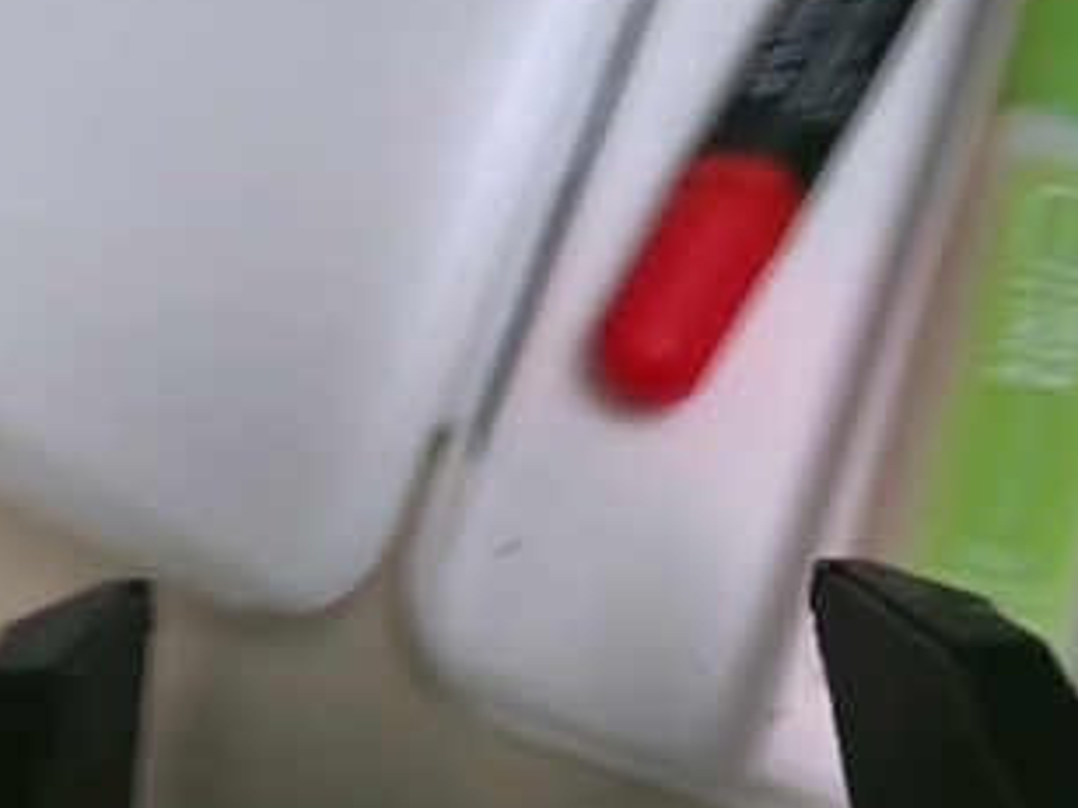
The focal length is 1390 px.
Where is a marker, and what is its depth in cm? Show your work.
Pixel: (796, 92)
Edge pixels: (774, 20), (874, 79)
Size in pixels = sqrt((874 - 774)^2 + (79 - 20)^2) = 116 px
Real size: about 1.5 cm
Distance = focal length * real size / size in pixels = 1390 * 1.5 / 116 = 18.0 cm
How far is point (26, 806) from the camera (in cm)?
8.5
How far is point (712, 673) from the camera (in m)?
0.17
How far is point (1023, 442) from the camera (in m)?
0.17
